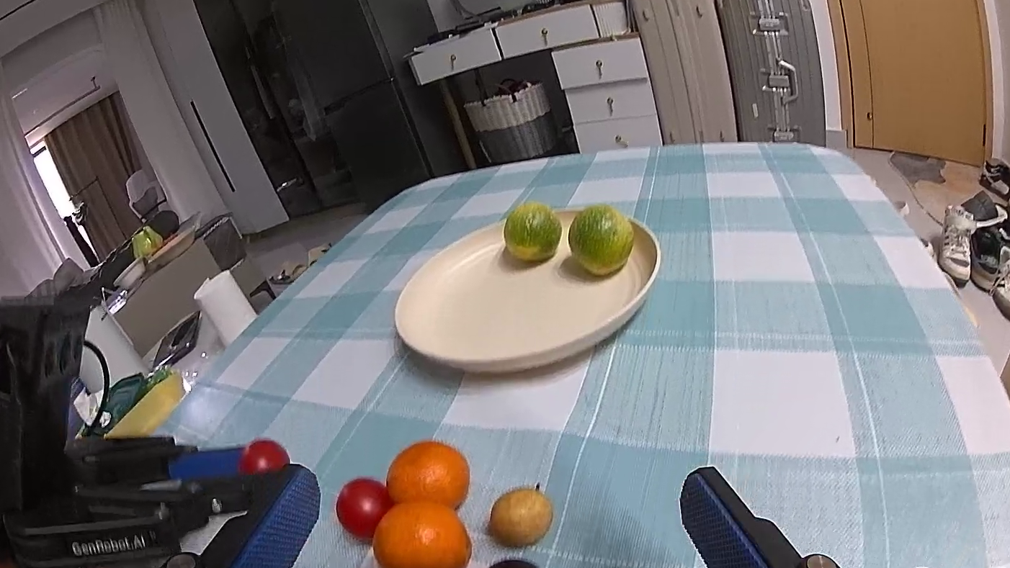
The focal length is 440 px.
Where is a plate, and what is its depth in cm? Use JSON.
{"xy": [476, 309], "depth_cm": 36.9}
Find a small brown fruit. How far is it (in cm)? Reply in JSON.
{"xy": [520, 514], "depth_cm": 18.9}
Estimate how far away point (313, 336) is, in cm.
43.5
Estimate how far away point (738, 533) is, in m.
0.079
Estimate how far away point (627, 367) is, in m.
0.269
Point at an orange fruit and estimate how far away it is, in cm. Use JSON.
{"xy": [432, 471], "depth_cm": 20.9}
